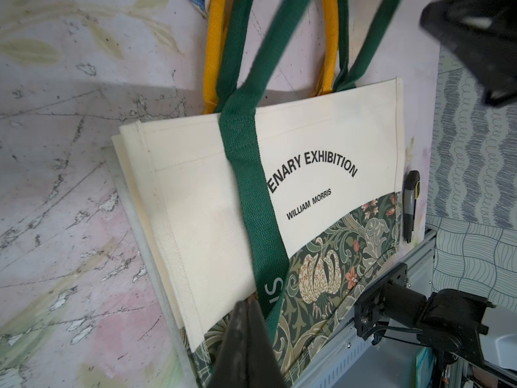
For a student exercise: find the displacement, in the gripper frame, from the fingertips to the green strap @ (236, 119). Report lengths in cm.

0.8 centimetres left, 5.6 centimetres up and 11.8 centimetres forward in the gripper frame.

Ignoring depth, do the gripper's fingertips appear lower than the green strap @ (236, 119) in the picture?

Yes.

